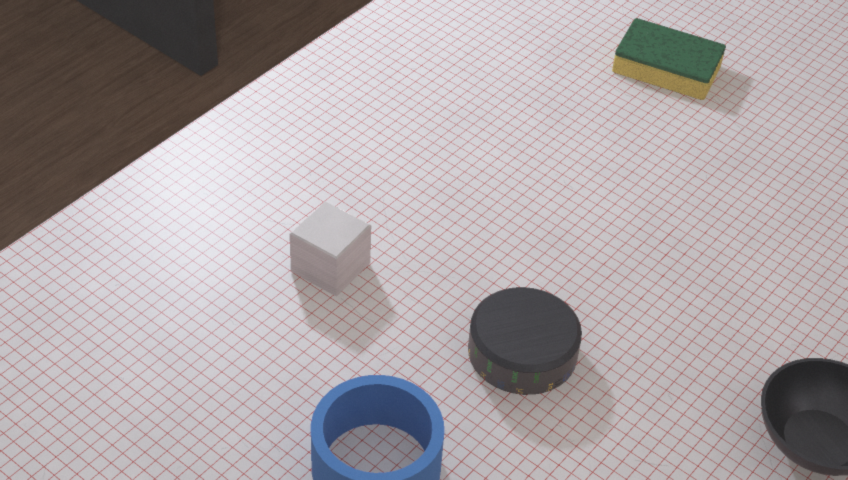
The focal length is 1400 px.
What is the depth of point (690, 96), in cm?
131.2
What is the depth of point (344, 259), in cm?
109.9
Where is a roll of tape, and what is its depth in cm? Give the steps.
Pixel: (377, 409)
Edge pixels: (311, 427), (443, 427)
Span in the image = 443 - 311 = 132 px
Physical span: about 9.2 cm
Distance from the camera = focal length * physical span / span in the image = 1400 * 9.2 / 132 = 97.6 cm
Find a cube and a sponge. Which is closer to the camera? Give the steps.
Cube: pixel (330, 248), depth: about 109.2 cm
Sponge: pixel (668, 58), depth: about 131.0 cm
Comparison: 109.2 < 131.0
Closer to the camera: cube
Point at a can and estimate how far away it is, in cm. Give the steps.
Pixel: (524, 340)
Edge pixels: (469, 334), (579, 347)
Span in the image = sqrt((579 - 469)^2 + (347 - 334)^2) = 111 px
Physical span: about 8.3 cm
Distance from the camera = focal length * physical span / span in the image = 1400 * 8.3 / 111 = 104.7 cm
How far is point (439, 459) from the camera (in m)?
0.972
